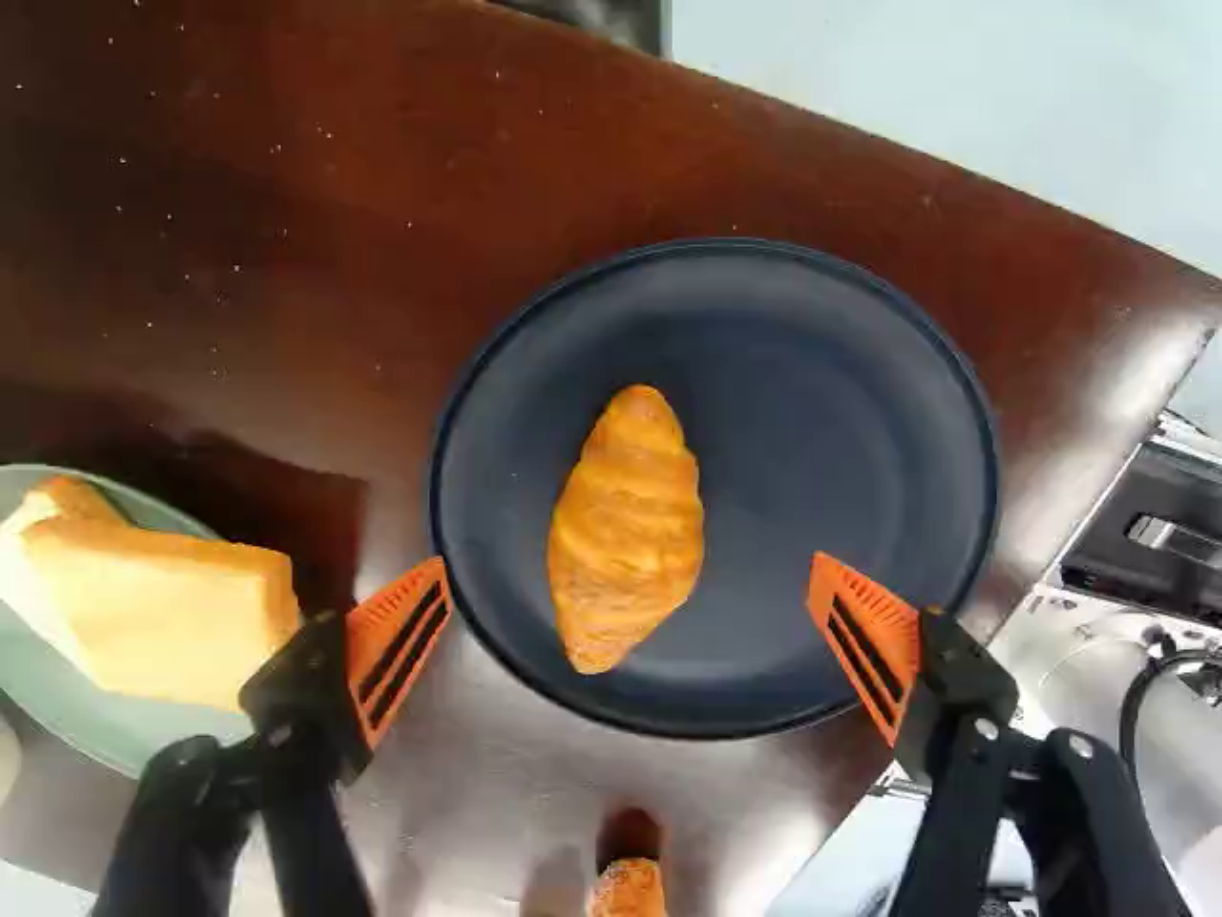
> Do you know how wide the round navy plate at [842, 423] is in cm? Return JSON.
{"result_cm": 24.9}
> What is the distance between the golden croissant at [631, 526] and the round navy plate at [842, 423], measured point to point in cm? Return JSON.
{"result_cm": 10.1}
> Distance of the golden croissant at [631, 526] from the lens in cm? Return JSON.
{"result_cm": 17.6}
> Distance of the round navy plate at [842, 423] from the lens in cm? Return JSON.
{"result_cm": 19.4}
